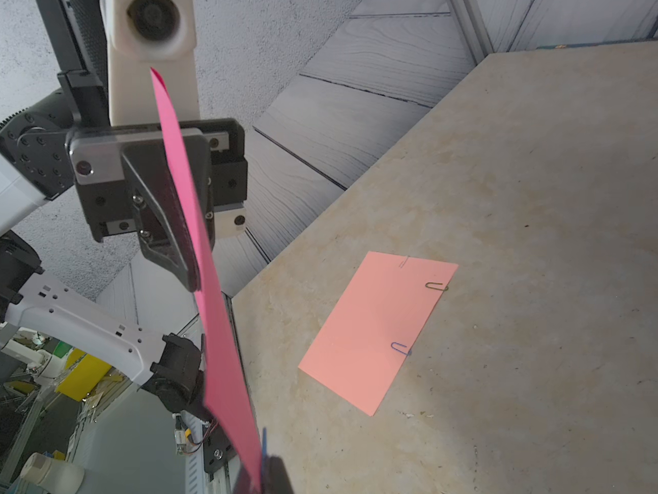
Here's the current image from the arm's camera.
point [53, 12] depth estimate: 191 millimeters
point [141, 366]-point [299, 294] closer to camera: Point [141, 366]
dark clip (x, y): [436, 285]
